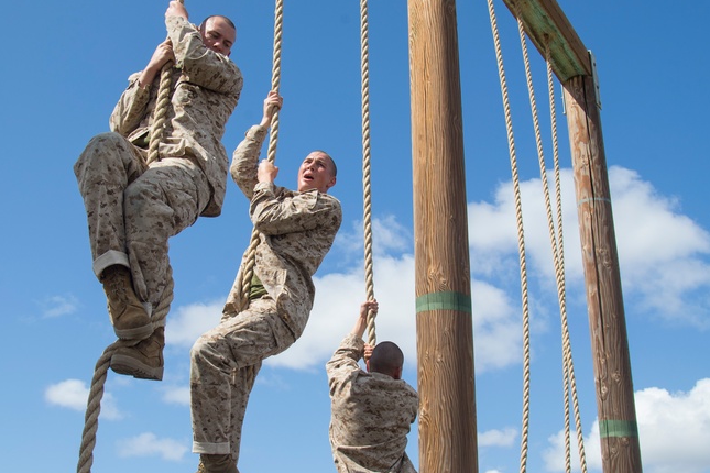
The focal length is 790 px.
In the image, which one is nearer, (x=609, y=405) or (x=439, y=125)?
(x=439, y=125)

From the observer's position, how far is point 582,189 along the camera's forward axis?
6478 millimetres

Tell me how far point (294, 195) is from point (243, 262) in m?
0.34

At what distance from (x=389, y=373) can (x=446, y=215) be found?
3.72 ft

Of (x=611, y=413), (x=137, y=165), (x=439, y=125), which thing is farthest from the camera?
(x=611, y=413)

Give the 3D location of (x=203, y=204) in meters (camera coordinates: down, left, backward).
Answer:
(-0.11, 0.53, -2.76)

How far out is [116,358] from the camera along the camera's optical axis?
7.47 feet

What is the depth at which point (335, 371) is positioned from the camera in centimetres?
313

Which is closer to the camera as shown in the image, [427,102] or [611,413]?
[427,102]

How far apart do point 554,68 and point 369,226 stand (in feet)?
13.6

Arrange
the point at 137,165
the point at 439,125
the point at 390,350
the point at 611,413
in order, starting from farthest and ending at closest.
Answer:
the point at 611,413, the point at 439,125, the point at 390,350, the point at 137,165

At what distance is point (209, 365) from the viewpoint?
2.64 meters

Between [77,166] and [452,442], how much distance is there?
2.07 metres

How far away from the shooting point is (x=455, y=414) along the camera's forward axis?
3.65 metres

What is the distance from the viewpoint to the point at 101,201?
7.85ft

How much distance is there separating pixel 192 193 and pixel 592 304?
4.23m

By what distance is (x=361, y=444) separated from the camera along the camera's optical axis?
9.97 ft

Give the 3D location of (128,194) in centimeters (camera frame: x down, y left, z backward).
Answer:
(-13, 72, -247)

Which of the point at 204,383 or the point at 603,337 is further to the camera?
the point at 603,337

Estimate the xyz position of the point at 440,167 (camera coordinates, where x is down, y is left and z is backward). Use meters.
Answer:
(-0.35, -0.44, -4.15)

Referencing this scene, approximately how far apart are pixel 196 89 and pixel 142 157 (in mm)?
429

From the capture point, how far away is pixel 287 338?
290 cm

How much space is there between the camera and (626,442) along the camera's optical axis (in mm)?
5646
